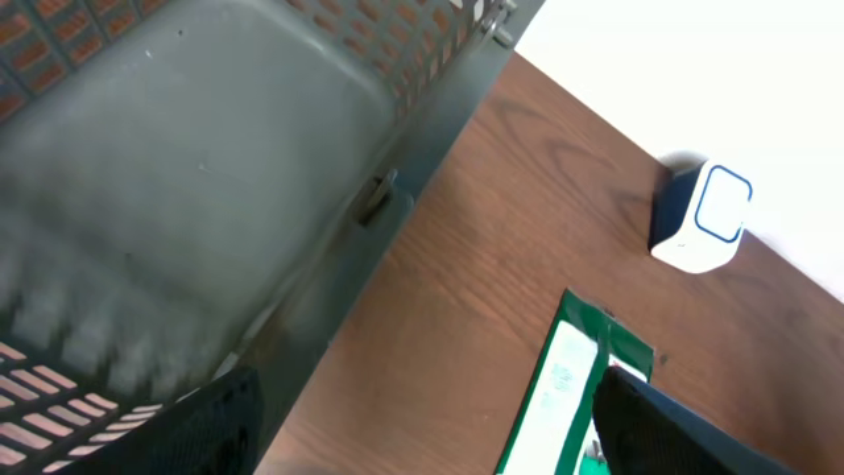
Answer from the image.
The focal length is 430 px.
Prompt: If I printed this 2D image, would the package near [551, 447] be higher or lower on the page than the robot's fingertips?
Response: Lower.

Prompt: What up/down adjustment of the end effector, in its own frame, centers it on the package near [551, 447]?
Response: Down by 30.1 centimetres.

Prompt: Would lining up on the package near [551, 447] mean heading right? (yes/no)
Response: Yes.

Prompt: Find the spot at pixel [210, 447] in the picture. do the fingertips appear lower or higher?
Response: Higher.

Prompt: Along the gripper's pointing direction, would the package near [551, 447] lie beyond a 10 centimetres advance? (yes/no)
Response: Yes.

